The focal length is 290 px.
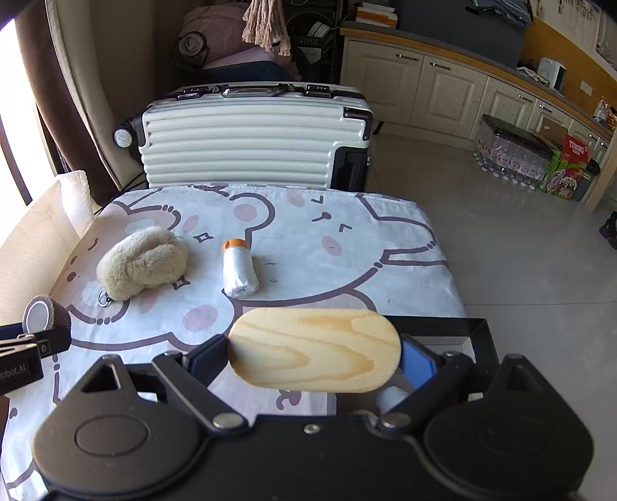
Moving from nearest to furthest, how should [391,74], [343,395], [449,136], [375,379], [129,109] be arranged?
[375,379] < [343,395] < [129,109] < [391,74] < [449,136]

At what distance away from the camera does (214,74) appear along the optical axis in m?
0.58

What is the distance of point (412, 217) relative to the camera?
54.4cm

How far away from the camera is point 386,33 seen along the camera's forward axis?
0.89 metres

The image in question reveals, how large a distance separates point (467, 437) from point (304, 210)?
50.5 cm

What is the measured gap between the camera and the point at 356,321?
0.420 feet

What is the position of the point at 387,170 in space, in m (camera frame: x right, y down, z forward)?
(0.279, -0.372, 1.029)

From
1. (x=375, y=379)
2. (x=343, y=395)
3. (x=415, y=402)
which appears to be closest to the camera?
(x=415, y=402)

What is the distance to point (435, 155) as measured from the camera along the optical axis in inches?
46.77

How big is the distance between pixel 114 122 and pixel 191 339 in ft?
1.60

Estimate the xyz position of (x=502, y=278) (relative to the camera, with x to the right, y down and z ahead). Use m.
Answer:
(0.538, 0.030, 0.697)

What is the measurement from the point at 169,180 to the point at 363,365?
1.963 feet

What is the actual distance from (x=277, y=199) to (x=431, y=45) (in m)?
1.08

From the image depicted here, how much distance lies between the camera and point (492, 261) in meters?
0.74

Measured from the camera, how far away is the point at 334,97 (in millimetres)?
502

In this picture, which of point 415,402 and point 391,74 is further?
point 391,74

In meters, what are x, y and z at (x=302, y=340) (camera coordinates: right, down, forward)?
(-0.005, 0.032, 0.125)

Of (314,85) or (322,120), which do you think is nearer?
(322,120)

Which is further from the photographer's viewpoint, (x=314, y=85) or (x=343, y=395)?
(x=314, y=85)

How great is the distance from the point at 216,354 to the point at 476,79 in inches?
59.97

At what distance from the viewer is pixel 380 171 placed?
3.324 feet

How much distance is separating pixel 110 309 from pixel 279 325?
0.38 meters

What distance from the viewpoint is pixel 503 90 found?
3.280 feet
